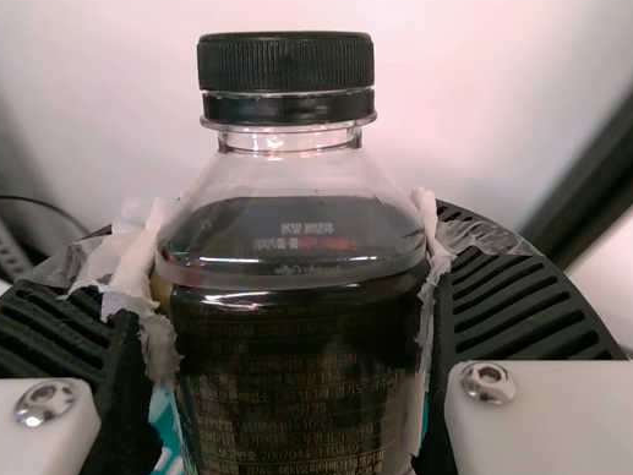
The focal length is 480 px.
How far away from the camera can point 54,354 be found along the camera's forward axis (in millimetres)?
81

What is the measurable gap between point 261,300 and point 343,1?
0.318 meters

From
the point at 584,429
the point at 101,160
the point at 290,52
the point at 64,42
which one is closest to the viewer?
the point at 584,429

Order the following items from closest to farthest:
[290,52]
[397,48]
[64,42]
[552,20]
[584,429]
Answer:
[584,429] < [290,52] < [552,20] < [397,48] < [64,42]

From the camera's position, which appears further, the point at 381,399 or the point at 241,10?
the point at 241,10

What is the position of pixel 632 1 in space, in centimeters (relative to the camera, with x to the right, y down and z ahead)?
(18.4, -13.7, 26.0)

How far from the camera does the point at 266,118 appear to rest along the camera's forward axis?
0.093 meters

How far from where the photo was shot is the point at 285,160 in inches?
3.91

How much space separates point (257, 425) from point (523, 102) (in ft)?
1.054

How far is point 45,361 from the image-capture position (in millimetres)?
81

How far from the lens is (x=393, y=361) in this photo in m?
0.095

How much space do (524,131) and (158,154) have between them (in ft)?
1.286

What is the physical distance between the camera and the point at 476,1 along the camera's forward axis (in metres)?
0.303

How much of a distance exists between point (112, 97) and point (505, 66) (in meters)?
0.396

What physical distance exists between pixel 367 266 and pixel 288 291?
0.016 m

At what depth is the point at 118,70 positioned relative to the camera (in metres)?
0.475

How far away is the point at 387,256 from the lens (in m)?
0.091

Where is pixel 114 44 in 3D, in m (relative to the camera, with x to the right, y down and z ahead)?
(-0.193, -0.184, 0.451)

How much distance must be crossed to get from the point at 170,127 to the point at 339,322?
47.2 centimetres

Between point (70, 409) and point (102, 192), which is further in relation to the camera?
point (102, 192)

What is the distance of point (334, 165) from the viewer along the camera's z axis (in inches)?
3.95

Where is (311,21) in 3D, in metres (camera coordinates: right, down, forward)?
(-0.004, -0.167, 0.360)
